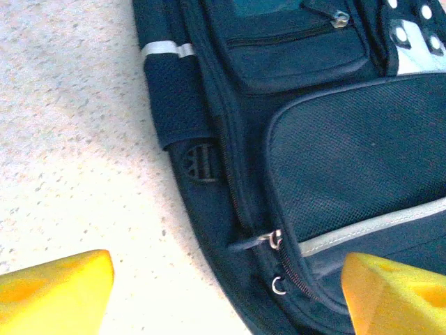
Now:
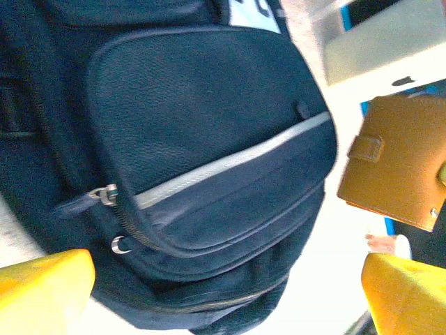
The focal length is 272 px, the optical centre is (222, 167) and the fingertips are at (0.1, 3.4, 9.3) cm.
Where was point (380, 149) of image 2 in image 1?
out of view
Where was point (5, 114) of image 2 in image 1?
[201, 165]
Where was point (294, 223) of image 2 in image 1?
out of view
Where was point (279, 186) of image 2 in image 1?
out of view
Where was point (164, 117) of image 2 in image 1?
[328, 171]
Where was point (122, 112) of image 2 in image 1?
[290, 166]
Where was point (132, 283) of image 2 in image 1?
[284, 324]
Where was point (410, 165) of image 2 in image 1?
out of view
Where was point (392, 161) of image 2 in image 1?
out of view
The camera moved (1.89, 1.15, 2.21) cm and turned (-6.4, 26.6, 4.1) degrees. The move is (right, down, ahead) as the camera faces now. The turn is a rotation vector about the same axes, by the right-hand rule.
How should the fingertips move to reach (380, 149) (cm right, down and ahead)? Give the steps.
Same point in image 1: out of view, so can't triangulate
Depth by eye ≈ 24.0 cm
Right of the camera = (x - centre x) × depth / focal length = (380 - 222) × 24.0 / 272 = 13.9 cm
Down from the camera = (y - centre y) × depth / focal length = (149 - 167) × 24.0 / 272 = -1.6 cm
From the fingertips = (right, down, depth) - fingertips = (13.9, -1.6, 24.0) - (0.1, 3.4, 9.3) = (13.8, -5.0, 14.7) cm
Between the fingers? no
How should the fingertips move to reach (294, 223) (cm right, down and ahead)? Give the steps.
Same point in image 1: out of view, so can't triangulate
Depth by eye ≈ 26.7 cm
Right of the camera = (x - centre x) × depth / focal length = (294 - 222) × 26.7 / 272 = 7.1 cm
Down from the camera = (y - centre y) × depth / focal length = (223 - 167) × 26.7 / 272 = 5.5 cm
From the fingertips = (right, down, depth) - fingertips = (7.1, 5.5, 26.7) - (0.1, 3.4, 9.3) = (7.0, 2.1, 17.4) cm
Between the fingers? no
